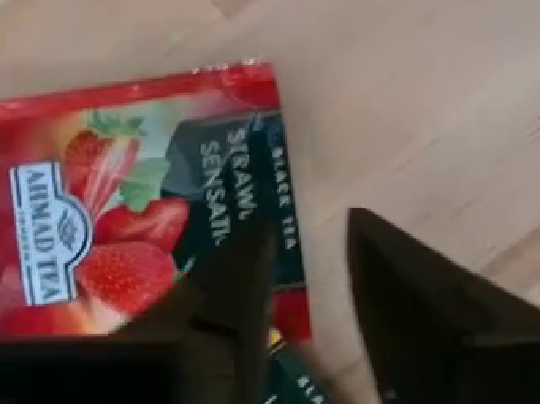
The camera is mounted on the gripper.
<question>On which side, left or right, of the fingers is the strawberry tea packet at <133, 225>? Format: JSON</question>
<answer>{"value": "left"}</answer>
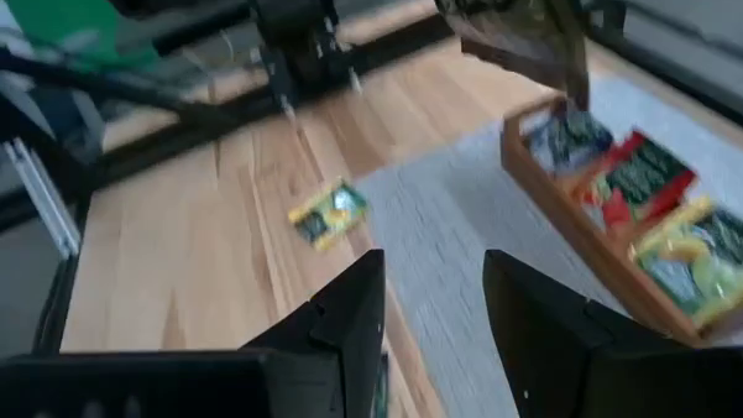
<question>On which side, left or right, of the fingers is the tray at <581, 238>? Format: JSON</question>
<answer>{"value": "right"}</answer>
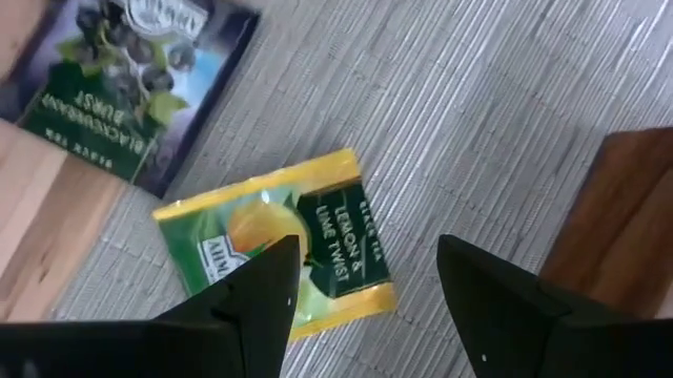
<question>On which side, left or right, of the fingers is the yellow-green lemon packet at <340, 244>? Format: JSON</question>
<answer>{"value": "left"}</answer>
